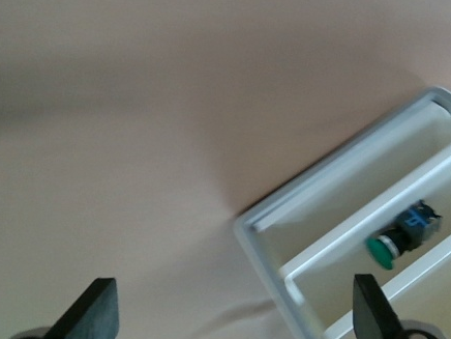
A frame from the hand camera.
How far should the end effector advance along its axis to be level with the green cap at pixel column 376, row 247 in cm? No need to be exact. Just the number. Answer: 24
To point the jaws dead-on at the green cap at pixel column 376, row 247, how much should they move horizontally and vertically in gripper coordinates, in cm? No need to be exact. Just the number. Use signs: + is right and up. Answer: (13, -8)
